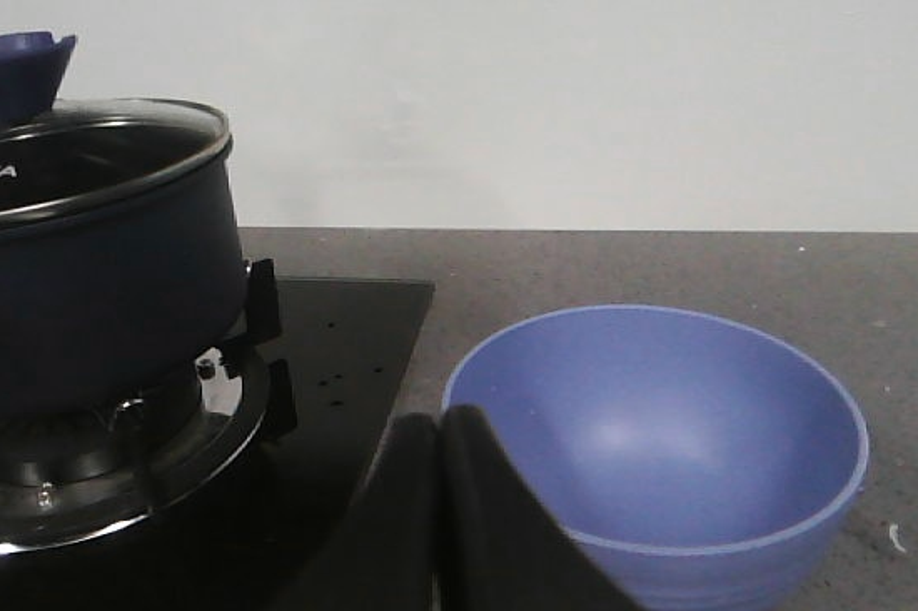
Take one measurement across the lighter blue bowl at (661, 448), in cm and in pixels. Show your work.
Actual span ≈ 14.6 cm
Edge pixels: (554, 313), (815, 569)
Span in the image = √((815 - 554)² + (569 - 313)²) = 366 px
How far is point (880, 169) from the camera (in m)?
0.606
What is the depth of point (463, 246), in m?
0.612
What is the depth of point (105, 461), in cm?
37.5
